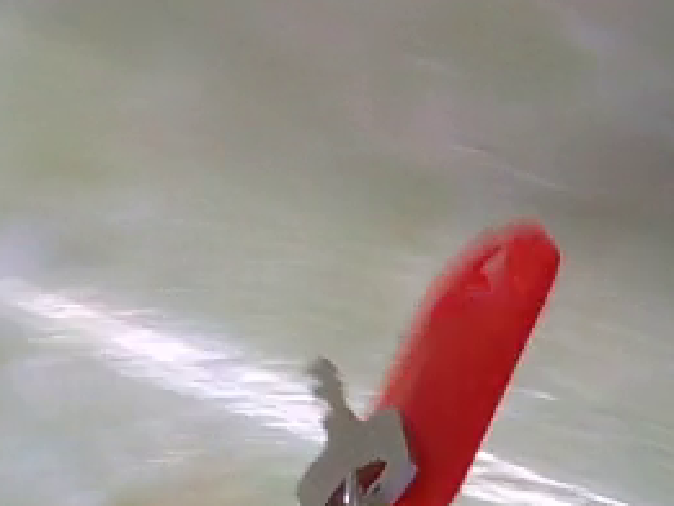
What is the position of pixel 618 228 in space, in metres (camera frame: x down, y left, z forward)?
(-0.004, -0.045, 0.160)

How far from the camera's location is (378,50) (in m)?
0.165

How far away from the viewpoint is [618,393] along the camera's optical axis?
0.164 metres

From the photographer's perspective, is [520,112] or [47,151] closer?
[520,112]

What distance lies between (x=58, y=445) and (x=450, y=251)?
0.086m

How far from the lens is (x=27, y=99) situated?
7.20 inches

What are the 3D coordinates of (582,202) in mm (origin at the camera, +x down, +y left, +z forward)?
(-8, -39, 160)

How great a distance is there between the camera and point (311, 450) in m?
0.181

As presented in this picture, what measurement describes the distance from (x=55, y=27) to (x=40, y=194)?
31 millimetres

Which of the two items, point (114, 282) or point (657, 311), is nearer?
point (657, 311)

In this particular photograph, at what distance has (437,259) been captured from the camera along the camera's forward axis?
168 millimetres

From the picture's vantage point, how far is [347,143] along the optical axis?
6.64 inches

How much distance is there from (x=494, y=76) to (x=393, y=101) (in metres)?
0.017

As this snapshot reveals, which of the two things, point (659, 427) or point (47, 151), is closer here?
point (659, 427)

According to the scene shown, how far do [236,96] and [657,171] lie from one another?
0.231 feet

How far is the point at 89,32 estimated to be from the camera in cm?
17.7

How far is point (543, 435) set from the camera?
0.554ft
